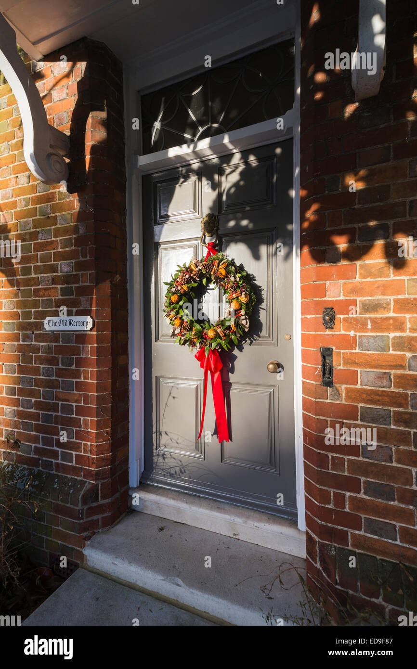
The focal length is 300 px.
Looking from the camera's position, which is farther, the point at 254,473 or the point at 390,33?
the point at 254,473

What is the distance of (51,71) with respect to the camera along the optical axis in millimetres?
2385

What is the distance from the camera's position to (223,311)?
2320 mm

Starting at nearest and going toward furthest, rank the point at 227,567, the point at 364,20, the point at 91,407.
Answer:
the point at 364,20 → the point at 227,567 → the point at 91,407

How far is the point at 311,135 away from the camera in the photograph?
169 cm

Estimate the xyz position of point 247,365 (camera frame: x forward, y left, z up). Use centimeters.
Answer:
(228, -29, -23)

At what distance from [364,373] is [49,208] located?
2.56 meters

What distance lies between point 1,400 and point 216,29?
3.42 m

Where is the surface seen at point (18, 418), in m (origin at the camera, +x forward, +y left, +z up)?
(2.62, 1.66, -0.73)

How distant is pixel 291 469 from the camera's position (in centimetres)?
212

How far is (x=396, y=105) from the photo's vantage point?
148 cm

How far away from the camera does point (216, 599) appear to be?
1715 mm

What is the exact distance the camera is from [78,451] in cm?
232

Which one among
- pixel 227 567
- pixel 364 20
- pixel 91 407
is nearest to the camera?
pixel 364 20

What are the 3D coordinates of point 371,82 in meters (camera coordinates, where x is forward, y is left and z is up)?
(1.42, -0.77, 1.19)

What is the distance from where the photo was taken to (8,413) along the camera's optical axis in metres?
2.67

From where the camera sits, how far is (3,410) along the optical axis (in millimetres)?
2697

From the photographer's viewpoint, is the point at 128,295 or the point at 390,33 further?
the point at 128,295

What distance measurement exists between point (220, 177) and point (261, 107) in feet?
1.74

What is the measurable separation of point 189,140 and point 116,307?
4.79 feet

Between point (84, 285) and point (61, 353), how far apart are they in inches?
23.1

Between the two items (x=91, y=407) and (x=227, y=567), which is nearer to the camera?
(x=227, y=567)

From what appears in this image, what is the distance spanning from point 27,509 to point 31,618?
83 centimetres
